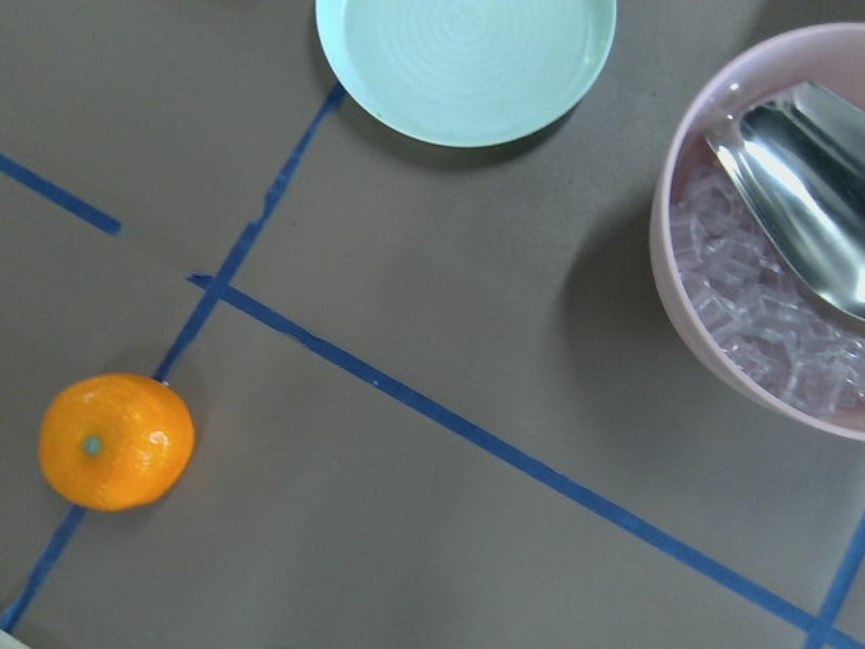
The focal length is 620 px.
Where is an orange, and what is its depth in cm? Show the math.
Pixel: (118, 433)
Edge pixels: (116, 373), (116, 510)
Size in pixels = 510 - 373 = 137 px
Real size ≈ 7.0 cm
Distance = focal length × real size / size in pixels = 620 × 7.0 / 137 = 31.7 cm
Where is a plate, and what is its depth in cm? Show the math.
Pixel: (457, 73)
Edge pixels: (335, 73), (599, 73)
Size in pixels = 599 - 335 = 264 px
Real size ≈ 16.4 cm
Distance = focal length × real size / size in pixels = 620 × 16.4 / 264 = 38.5 cm
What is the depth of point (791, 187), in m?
0.331
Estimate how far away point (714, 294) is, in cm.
32.6
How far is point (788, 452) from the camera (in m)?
0.367
